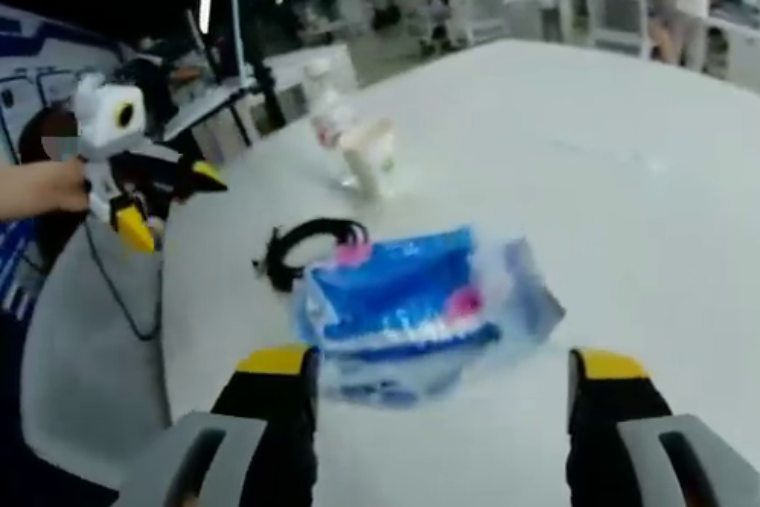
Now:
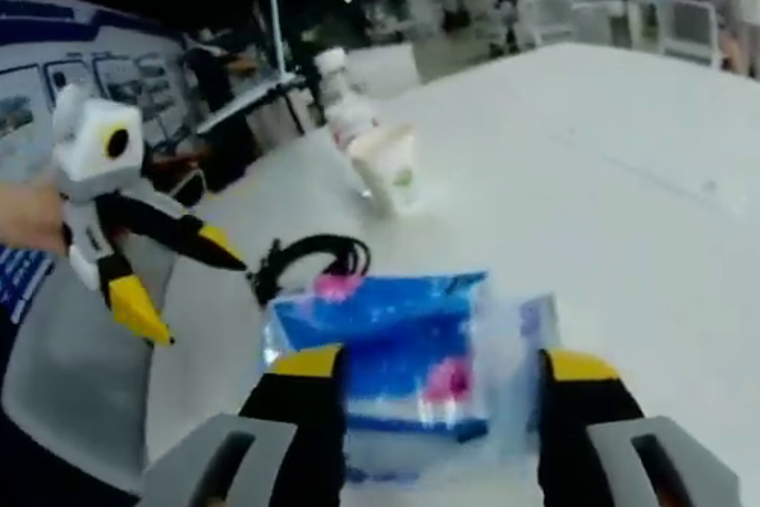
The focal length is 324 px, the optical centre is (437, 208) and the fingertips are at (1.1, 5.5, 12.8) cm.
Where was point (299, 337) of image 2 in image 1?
[331, 294]
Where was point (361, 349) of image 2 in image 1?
[383, 297]
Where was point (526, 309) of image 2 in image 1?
[508, 247]
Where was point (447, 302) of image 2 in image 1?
[457, 243]
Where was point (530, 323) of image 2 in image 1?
[513, 259]
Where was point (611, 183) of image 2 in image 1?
[560, 160]
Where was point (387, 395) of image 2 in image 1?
[413, 325]
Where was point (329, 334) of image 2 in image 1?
[353, 291]
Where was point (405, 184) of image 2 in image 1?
[388, 171]
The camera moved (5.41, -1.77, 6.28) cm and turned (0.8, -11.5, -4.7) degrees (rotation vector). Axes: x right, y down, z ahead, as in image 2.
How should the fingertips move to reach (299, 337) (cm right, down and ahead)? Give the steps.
Match in image 1: (331, 294)
Lens distortion: too large to triangulate
Depth ~ 17.9 cm
Right of the camera ~ -8.7 cm
Down from the camera ~ 8.1 cm
Offset = (right, down, depth) - fingertips = (-8.7, 8.1, 17.9) - (1.1, 5.5, 12.8) = (-9.8, 2.6, 5.1) cm
If I closed now, would that point be between the fingertips? no
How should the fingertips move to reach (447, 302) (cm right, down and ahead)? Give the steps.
Match in image 1: (457, 243)
Lens distortion: small
Corrected for the turn = (457, 243) rotated by (-0.8, 11.5, 4.7) degrees = (521, 253)
Shift in x = 521 - 447 = 74 px
Pixels from centre = 521 - 437 = 84 px
Depth = (focal length * move right - pixels from centre * move ahead) / shift = (324 * 5.41 - 84 * 6.28) / 74 = (1752.84 - 527.52) / 74 = 1225.32 / 74 = 16.6 cm
Right of the camera = (x - centre x) * depth / focal length = (447 - 437) * 16.6 / 324 = 0.5 cm
Down from the camera = (y - centre y) * depth / focal length = (302 - 208) * 16.6 / 324 = 4.8 cm
Offset = (right, down, depth) - fingertips = (0.5, 4.8, 16.6) - (1.1, 5.5, 12.8) = (-0.6, -0.7, 3.8) cm
If I closed now, would that point be between the fingertips? no
